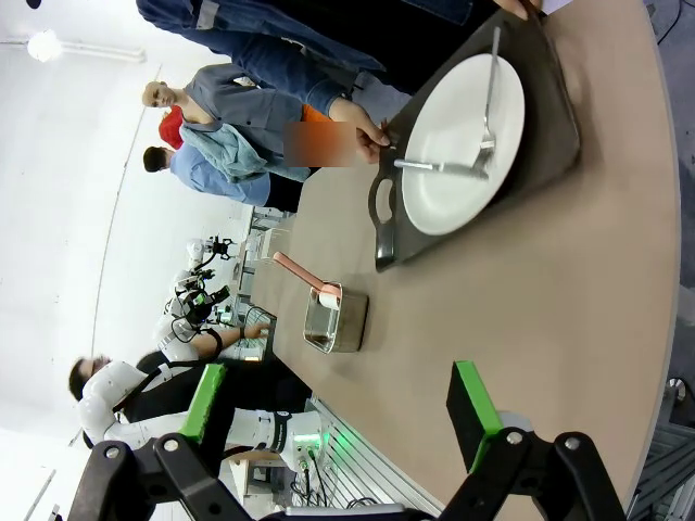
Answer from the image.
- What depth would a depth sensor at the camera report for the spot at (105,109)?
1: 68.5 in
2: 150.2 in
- 2
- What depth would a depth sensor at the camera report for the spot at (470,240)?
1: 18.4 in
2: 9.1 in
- 1
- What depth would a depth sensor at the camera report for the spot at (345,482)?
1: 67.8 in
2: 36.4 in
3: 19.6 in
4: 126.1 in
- 2
